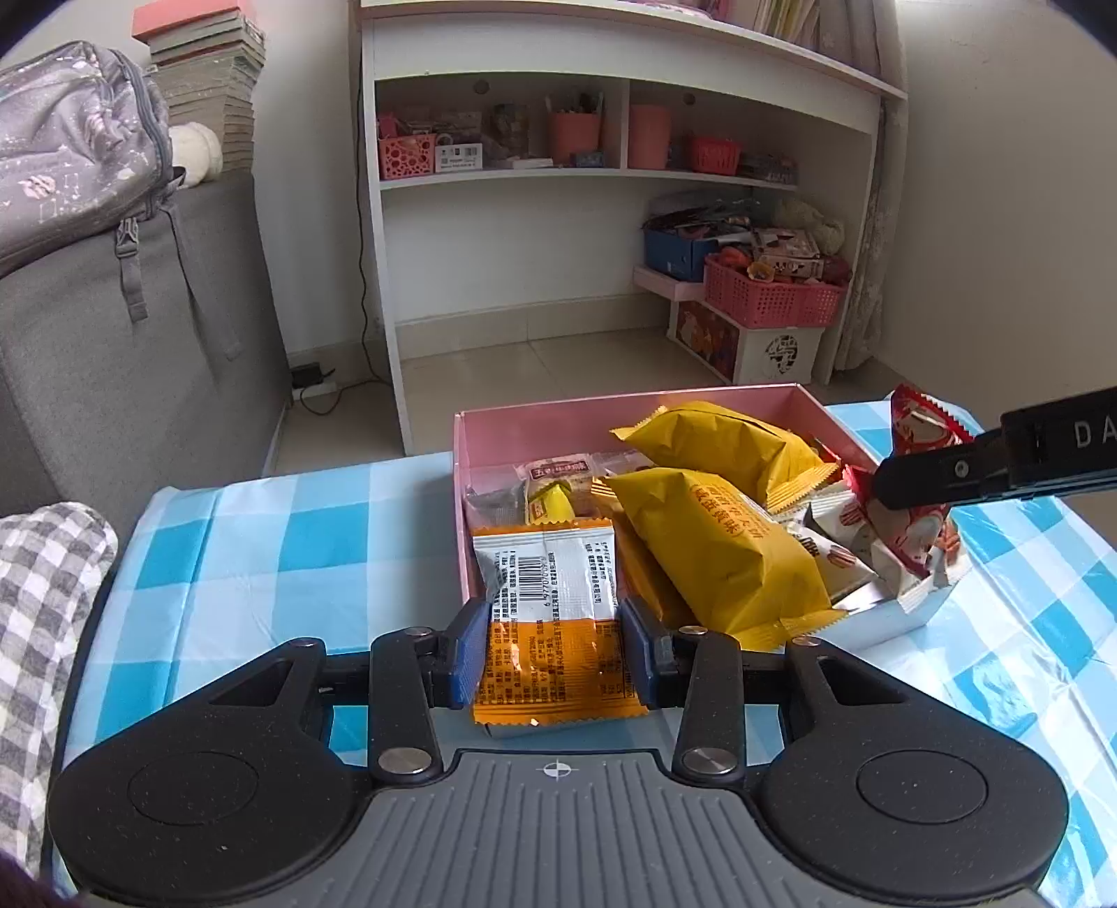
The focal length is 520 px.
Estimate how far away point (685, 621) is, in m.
0.21
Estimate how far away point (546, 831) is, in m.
0.05
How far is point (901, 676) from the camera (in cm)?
21.5
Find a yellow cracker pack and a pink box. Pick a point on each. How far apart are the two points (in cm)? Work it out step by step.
Yellow cracker pack: pixel (738, 568), depth: about 19.2 cm
Pink box: pixel (494, 439), depth: about 33.8 cm
Difference in the image plane: about 12.8 cm
Depth difference = 33.8 - 19.2 = 14.6 cm
Straight-line distance = sqrt(difference in the image plane^2 + depth difference^2) = sqrt(12.8^2 + 14.6^2) = 19.4 cm
